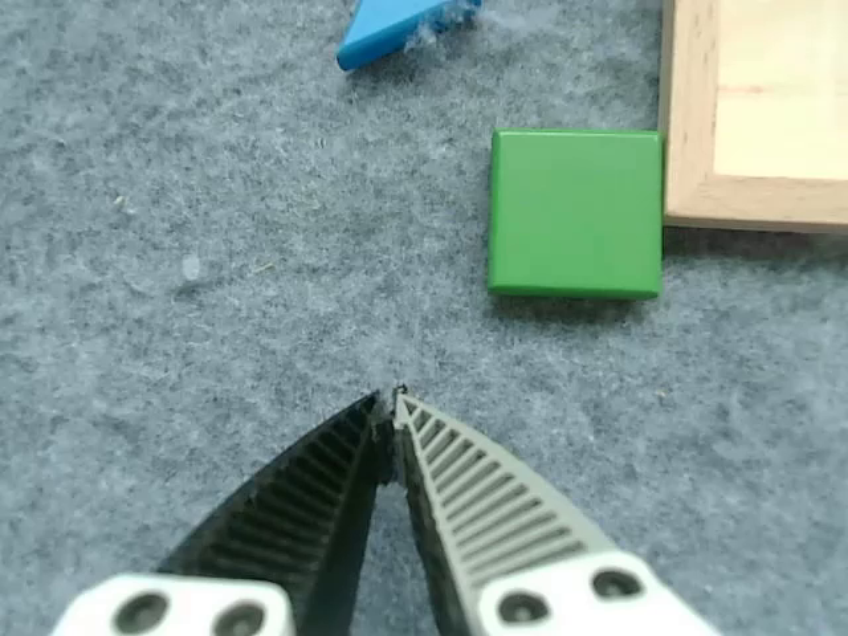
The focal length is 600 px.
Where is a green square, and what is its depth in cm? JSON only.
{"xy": [575, 231], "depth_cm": 12.4}
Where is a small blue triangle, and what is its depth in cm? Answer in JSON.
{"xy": [384, 25], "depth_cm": 13.0}
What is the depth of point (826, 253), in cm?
13.0
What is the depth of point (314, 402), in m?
0.136
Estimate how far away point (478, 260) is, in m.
0.135
